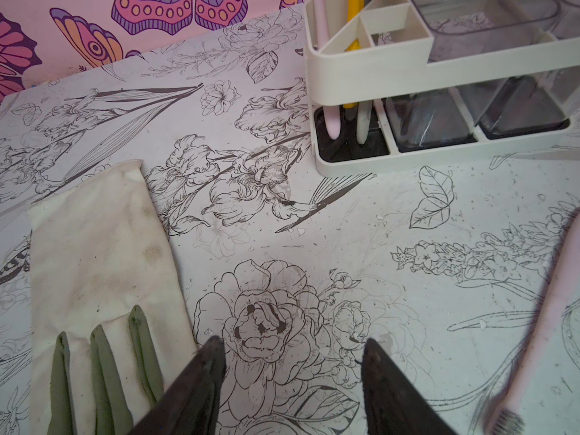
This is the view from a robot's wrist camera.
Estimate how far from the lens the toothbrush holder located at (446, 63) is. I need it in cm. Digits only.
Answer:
14.8
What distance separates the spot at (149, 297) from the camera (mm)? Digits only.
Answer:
202
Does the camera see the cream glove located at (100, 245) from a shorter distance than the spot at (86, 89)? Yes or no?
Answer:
yes
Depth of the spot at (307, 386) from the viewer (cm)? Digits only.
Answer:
17.2
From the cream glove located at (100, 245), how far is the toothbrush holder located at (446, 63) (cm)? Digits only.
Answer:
31.1
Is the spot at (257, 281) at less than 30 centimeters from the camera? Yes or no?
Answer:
yes
